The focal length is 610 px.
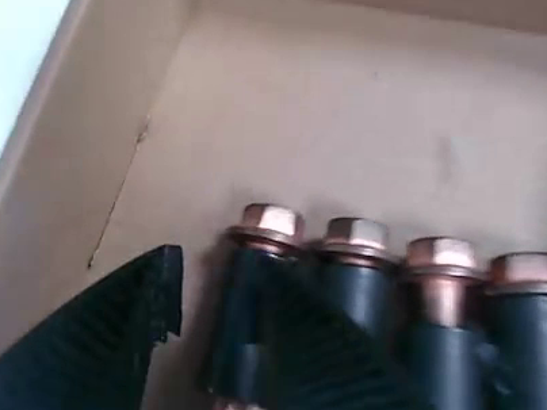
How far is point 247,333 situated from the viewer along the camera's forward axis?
0.136 m

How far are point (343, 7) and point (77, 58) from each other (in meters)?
0.084

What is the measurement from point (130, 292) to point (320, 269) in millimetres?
51

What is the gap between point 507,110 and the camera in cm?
16.9

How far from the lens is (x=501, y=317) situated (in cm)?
13.7

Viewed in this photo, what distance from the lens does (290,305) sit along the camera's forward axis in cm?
11.7

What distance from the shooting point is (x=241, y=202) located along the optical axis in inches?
6.68

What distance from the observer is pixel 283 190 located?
0.169 meters

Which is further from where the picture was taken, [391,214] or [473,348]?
[391,214]

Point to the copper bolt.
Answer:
(268, 223)

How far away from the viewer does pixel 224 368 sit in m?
0.135

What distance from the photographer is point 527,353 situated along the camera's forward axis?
134 mm

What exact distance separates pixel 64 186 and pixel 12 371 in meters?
0.067

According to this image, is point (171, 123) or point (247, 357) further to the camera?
point (171, 123)

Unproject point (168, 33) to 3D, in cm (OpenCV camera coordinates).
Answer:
(-3.2, -5.3, 18.5)

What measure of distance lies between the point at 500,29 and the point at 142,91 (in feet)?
0.339

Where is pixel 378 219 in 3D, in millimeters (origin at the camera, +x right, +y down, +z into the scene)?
(27, 4, 164)

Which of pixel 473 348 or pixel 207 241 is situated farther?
pixel 207 241
